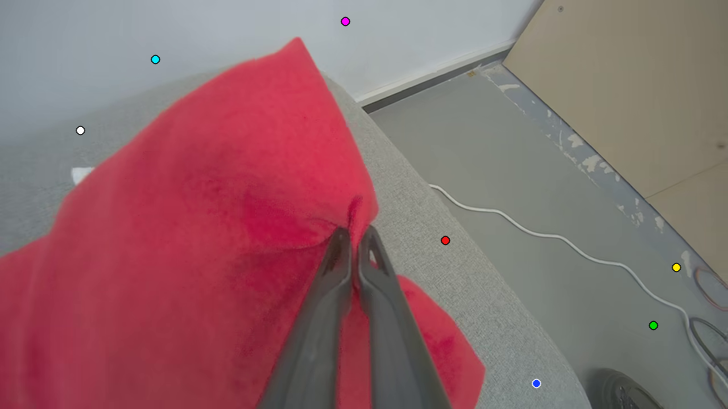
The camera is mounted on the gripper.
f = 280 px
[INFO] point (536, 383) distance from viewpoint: 200 millimetres
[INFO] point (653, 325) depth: 681 millimetres
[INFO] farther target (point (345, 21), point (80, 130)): point (345, 21)
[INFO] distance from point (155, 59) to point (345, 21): 274 millimetres
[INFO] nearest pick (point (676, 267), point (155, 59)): point (155, 59)
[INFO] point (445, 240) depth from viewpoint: 243 millimetres
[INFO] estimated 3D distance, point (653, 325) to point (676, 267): 219 millimetres
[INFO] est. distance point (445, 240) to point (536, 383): 125 millimetres
